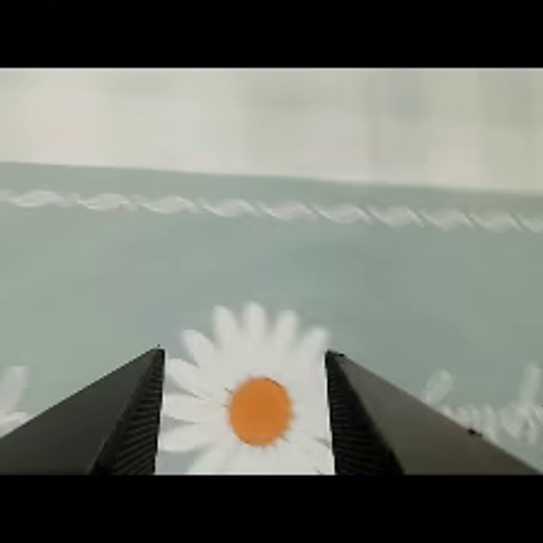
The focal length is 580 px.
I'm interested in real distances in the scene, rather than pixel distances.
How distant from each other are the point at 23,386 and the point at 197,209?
131 mm

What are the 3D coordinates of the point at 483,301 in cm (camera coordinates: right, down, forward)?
(14.5, 1.3, 36.6)

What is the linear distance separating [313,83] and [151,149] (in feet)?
0.341

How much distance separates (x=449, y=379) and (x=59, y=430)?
1.041 ft

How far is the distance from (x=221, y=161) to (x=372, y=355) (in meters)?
0.144

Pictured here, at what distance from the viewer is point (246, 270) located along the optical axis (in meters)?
0.331

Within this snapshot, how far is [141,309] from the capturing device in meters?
0.317

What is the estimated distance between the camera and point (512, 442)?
366 mm

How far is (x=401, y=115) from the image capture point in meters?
0.356

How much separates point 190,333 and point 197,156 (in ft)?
0.324

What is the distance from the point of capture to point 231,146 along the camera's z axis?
1.083 feet

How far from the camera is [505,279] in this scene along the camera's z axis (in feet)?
1.213

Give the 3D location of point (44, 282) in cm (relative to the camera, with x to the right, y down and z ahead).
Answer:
(-10.9, 0.1, 30.5)

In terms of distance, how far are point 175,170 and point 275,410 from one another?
0.480ft

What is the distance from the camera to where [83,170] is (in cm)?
31.1

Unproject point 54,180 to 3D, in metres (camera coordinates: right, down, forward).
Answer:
(-0.105, -0.053, 0.308)

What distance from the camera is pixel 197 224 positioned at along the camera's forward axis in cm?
32.5

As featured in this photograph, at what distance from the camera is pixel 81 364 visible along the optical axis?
30.8 centimetres
